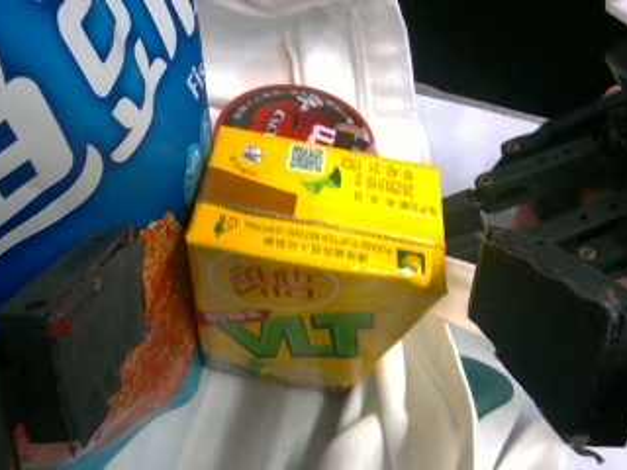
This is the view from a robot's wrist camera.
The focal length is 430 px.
[INFO] the yellow drink carton est. width: 6.3cm
